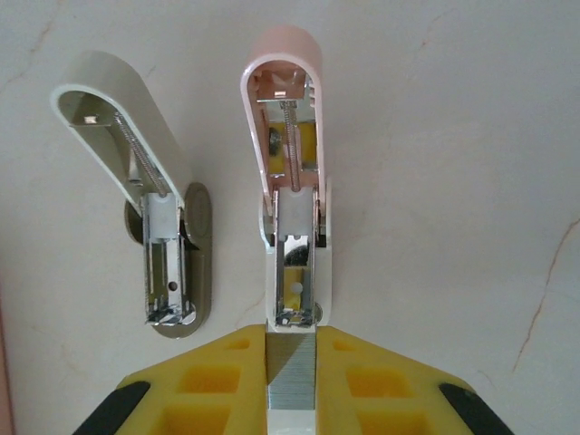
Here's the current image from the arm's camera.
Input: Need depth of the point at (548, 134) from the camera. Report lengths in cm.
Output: 14.3 cm.
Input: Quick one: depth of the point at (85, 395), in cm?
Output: 16.4 cm.
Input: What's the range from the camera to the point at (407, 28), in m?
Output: 0.152 m.
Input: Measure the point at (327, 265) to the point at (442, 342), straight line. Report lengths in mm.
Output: 57 mm.
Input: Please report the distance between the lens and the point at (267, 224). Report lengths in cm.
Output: 13.3 cm.
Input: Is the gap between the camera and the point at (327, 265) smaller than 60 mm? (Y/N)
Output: N.
